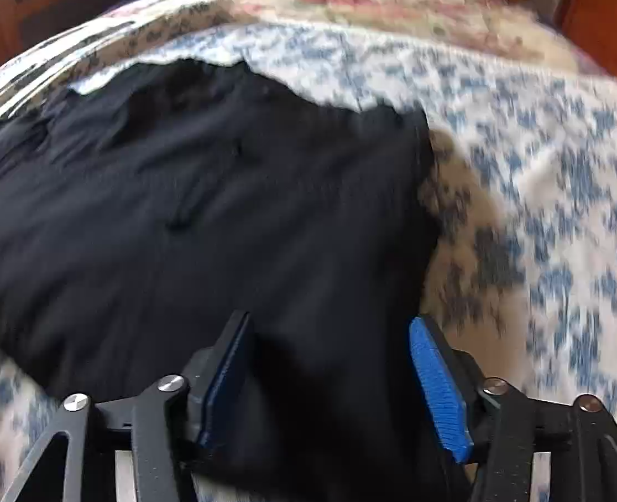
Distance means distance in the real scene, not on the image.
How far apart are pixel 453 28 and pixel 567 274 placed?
0.65 metres

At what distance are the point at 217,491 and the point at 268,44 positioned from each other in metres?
0.53

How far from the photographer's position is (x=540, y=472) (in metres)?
0.12

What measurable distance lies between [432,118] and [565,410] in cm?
32.8

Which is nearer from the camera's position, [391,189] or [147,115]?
[391,189]

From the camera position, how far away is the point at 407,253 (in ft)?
0.52

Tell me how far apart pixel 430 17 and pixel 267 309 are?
819mm

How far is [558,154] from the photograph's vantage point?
0.30 metres

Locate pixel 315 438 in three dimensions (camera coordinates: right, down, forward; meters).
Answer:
(0.002, 0.070, 0.113)

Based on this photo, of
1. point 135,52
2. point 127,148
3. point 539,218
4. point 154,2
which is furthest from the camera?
point 154,2

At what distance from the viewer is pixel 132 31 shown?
1.406ft

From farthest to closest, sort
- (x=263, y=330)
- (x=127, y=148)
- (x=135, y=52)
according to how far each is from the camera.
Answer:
(x=135, y=52)
(x=127, y=148)
(x=263, y=330)

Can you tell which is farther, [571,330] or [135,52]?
[135,52]

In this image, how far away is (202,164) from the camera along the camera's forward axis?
0.19 meters

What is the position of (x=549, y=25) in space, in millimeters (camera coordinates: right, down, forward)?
(889, -832, 820)

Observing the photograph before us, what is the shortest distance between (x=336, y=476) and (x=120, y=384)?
93mm

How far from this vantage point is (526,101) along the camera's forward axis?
14.59 inches

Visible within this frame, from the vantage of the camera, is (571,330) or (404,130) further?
(404,130)

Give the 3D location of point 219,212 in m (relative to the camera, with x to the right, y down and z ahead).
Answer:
(-0.044, -0.019, 0.165)

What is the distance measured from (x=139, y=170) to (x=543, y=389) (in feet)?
0.93

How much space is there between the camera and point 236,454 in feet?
0.36

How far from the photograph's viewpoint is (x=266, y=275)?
144 mm

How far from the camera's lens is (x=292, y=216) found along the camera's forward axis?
0.16 meters
